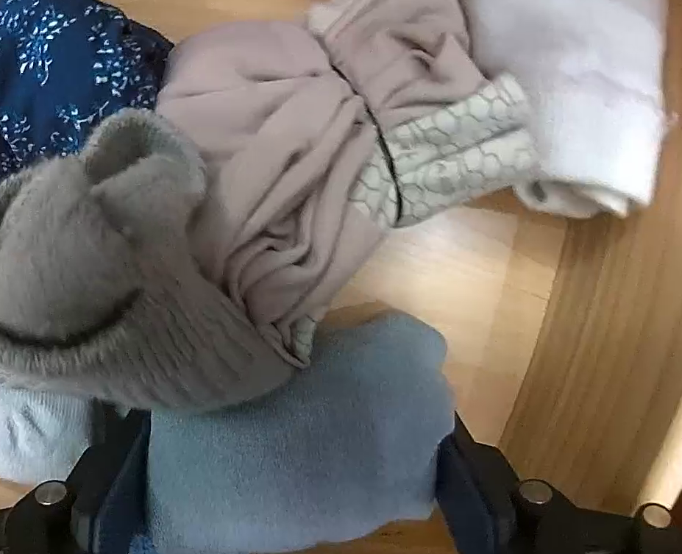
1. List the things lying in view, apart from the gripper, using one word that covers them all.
Clothes
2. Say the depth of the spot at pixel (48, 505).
Approximately 5.9 centimeters.
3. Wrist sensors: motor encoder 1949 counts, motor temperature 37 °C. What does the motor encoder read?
1949 counts
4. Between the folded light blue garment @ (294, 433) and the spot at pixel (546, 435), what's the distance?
Approximately 9.0 centimeters.
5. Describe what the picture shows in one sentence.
A gripper is at a light blue bundle of cloth, with grey, pinkish-beige, white and patterned dark blue fabric items lying around it on a wooden surface.
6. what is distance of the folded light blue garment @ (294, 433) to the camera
Approximately 9.2 centimeters.
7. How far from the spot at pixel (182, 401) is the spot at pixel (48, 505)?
Approximately 3.4 centimeters.
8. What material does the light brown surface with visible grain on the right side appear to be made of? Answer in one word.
Wood
